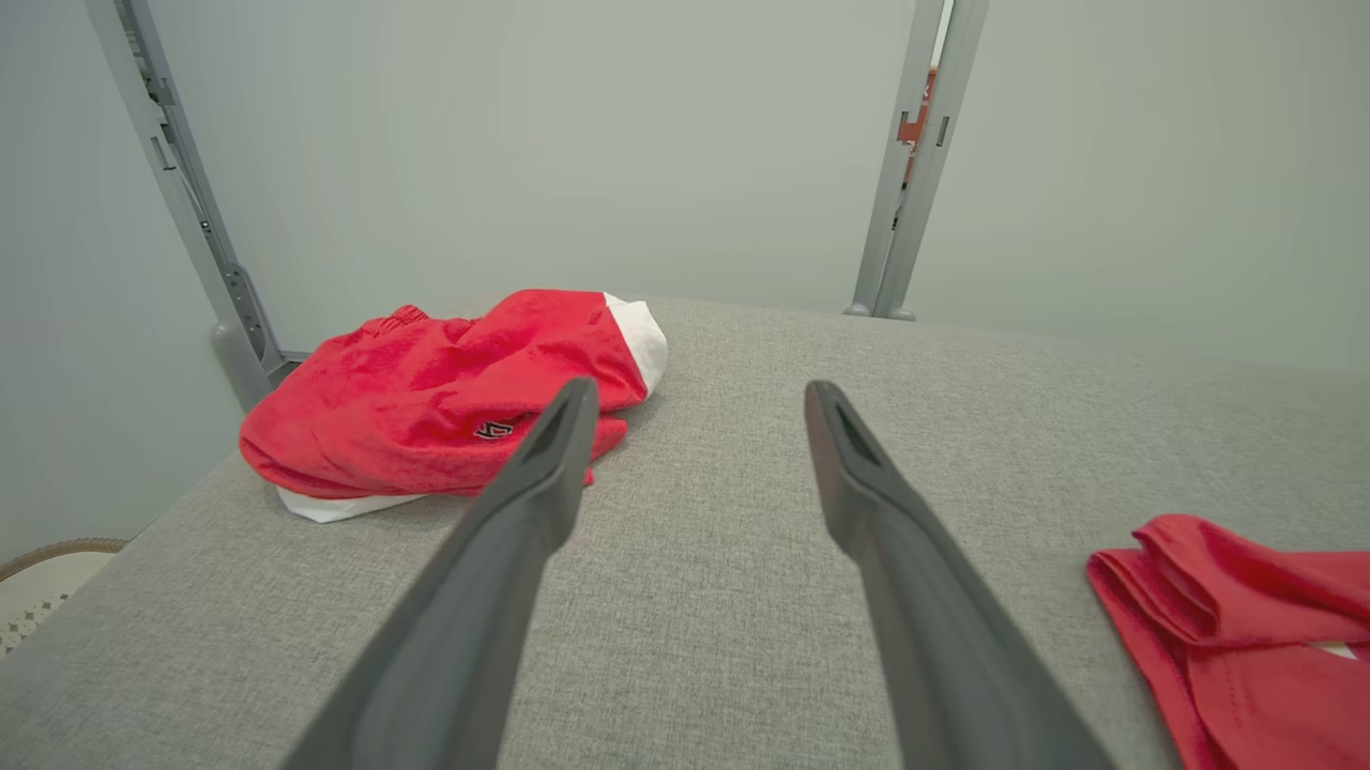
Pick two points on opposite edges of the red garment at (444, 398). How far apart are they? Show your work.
Actual size ≈ 20.7 cm
Opposite edges: (243, 425), (659, 371)
Size in the image = √((659 − 243)² + (425 − 371)²) = 419 px
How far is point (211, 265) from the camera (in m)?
0.608
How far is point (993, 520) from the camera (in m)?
0.246
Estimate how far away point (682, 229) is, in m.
0.737
